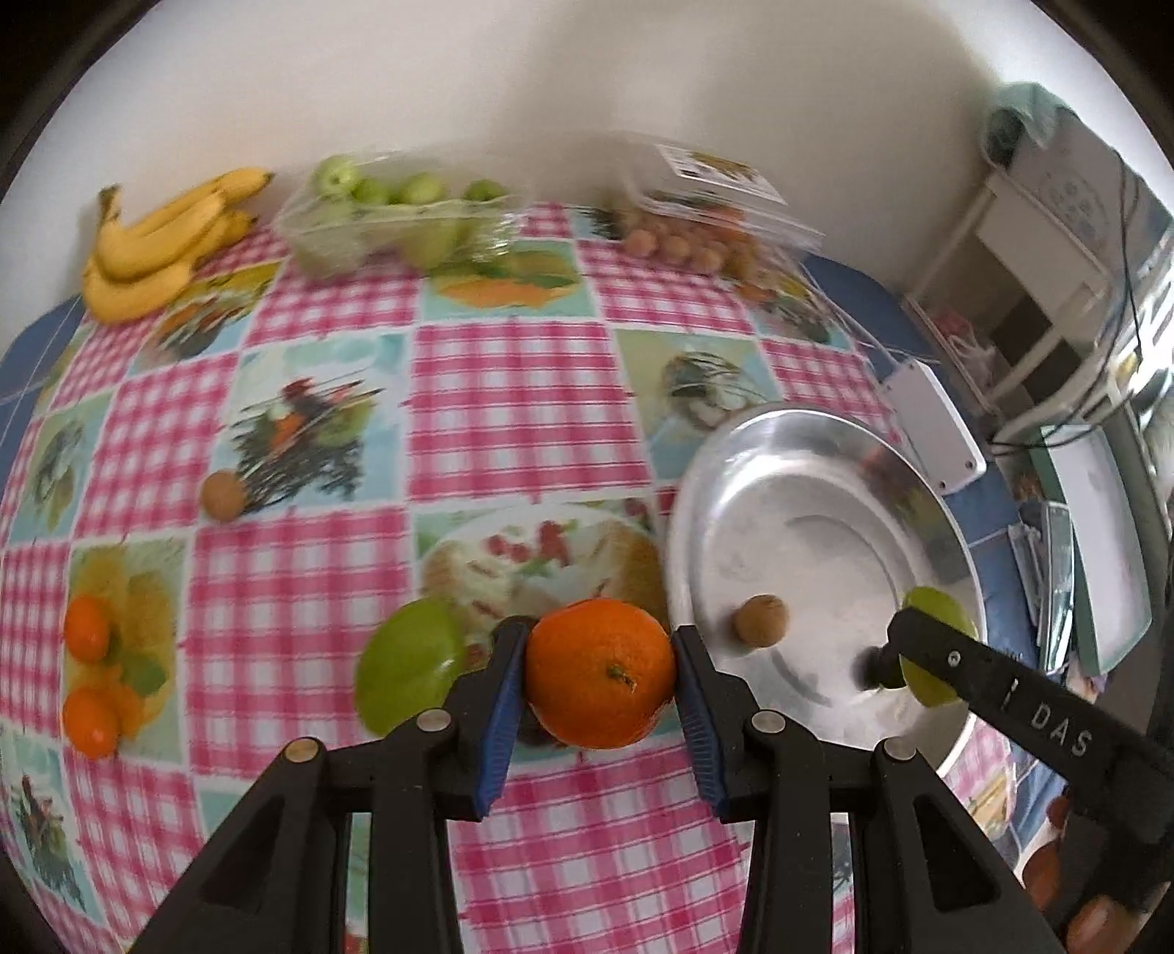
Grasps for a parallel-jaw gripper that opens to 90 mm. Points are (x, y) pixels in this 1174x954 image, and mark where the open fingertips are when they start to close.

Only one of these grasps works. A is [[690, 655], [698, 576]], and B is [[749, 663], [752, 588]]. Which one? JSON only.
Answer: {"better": "B", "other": "misses"}

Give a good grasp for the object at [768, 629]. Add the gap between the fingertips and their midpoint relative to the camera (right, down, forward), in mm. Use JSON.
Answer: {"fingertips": [[751, 567], [756, 688]], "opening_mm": 61, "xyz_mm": [77, 52, 203]}

